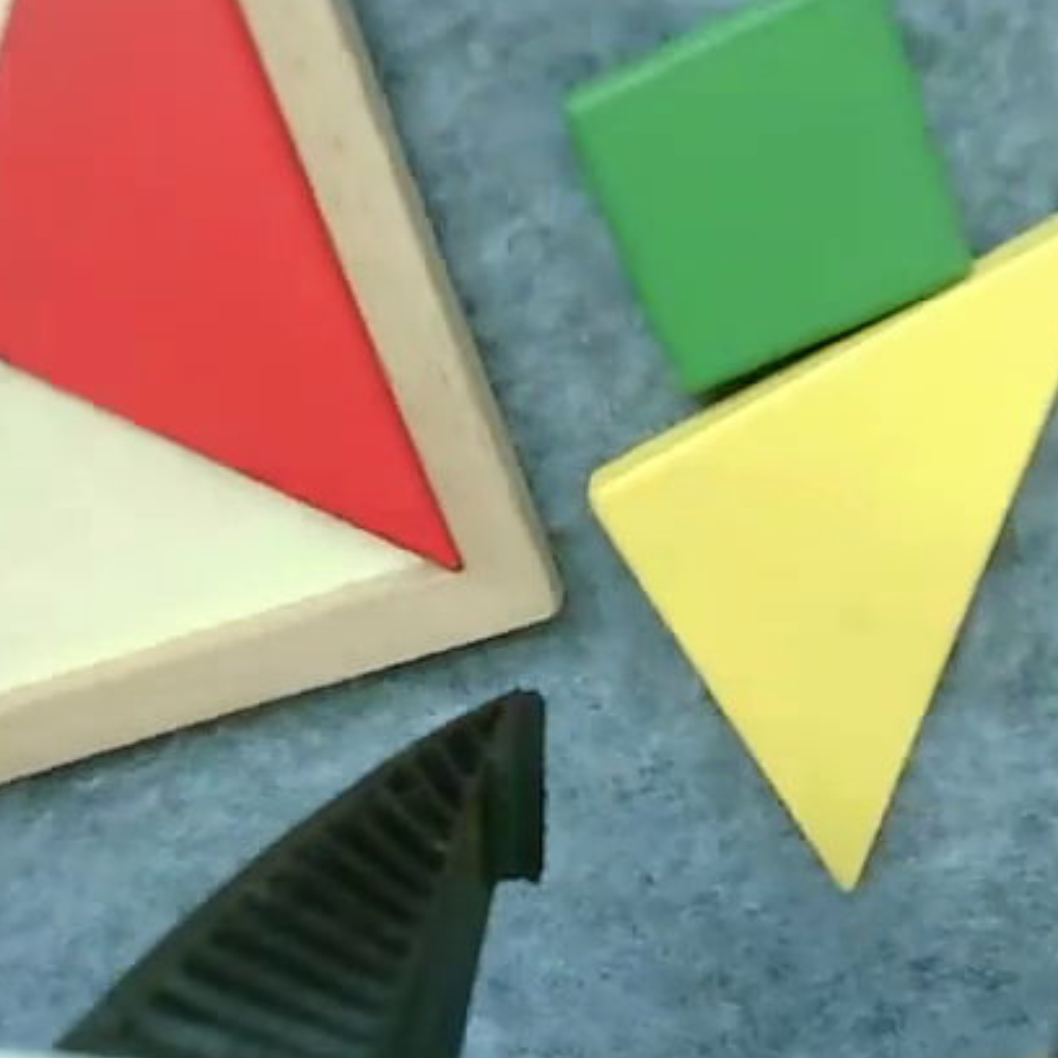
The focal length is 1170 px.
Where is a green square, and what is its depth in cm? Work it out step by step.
Location: (771, 159)
Edge pixels: (709, 24), (851, 330)
Size in pixels = sqrt((851 - 709)^2 + (330 - 24)^2) = 337 px
Actual size ≈ 3.6 cm
Depth = focal length * actual size / size in pixels = 1170 * 3.6 / 337 = 12.5 cm
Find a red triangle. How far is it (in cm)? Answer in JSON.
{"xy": [151, 221], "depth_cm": 13.0}
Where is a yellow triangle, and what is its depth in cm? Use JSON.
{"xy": [851, 535], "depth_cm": 14.0}
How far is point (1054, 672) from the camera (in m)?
0.16
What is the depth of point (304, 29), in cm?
12.3
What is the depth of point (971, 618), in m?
0.15
